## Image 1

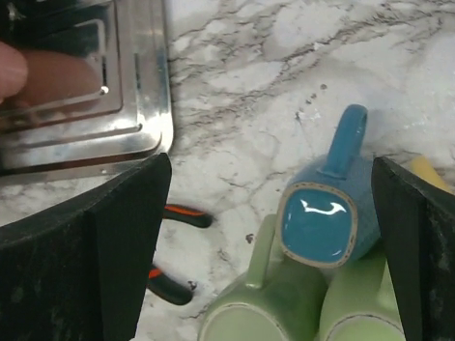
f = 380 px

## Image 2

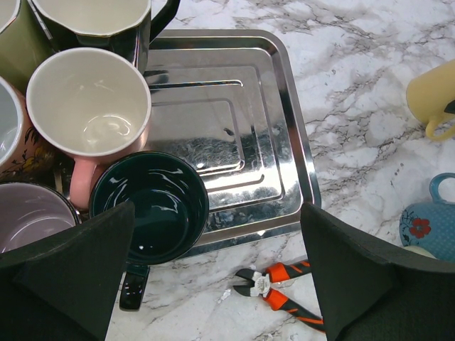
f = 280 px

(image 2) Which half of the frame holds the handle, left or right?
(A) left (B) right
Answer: A
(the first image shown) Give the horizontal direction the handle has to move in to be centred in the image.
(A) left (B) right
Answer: A
